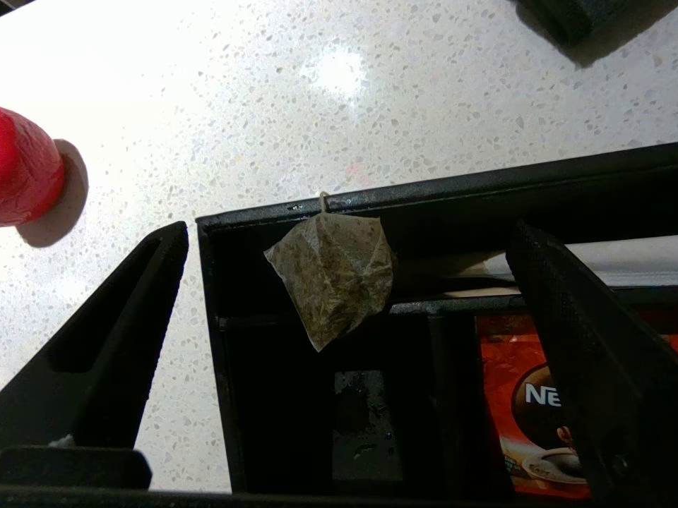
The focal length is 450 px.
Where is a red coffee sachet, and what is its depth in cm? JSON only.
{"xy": [518, 395], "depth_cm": 16.0}
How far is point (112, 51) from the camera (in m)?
0.33
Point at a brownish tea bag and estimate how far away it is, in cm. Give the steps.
Position in the image: (329, 282)
Edges: (311, 217), (365, 319)
Size in pixels = sqrt((365 - 311)^2 + (319 - 217)^2) = 115 px
Real size: about 3.6 cm
Depth = focal length * real size / size in pixels = 450 * 3.6 / 115 = 14.1 cm
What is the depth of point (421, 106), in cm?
24.0
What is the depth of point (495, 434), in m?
0.17
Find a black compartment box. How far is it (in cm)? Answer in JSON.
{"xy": [496, 179], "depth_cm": 13.1}
